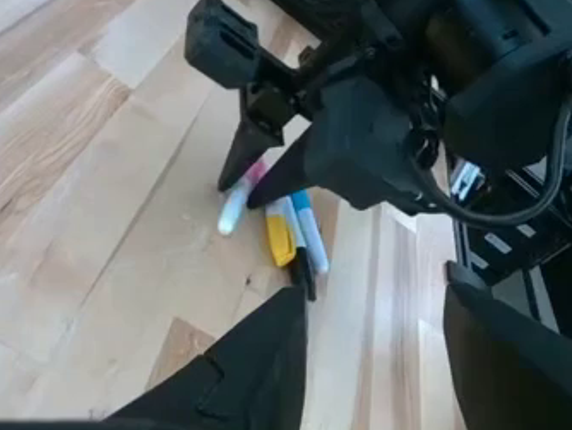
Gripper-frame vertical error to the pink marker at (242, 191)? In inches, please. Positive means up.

-2

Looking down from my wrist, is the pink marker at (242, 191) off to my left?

yes

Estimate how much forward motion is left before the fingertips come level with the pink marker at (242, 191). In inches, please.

10

